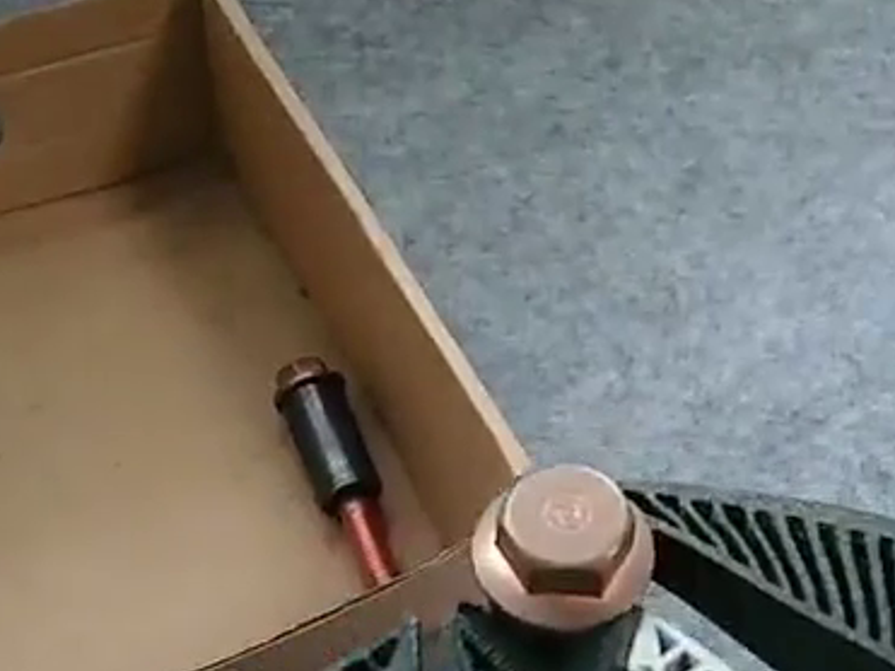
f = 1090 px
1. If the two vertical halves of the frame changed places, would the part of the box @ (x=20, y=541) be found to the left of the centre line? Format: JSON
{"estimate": "no"}
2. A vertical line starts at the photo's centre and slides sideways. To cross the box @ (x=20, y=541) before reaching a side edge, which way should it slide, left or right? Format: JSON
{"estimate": "left"}
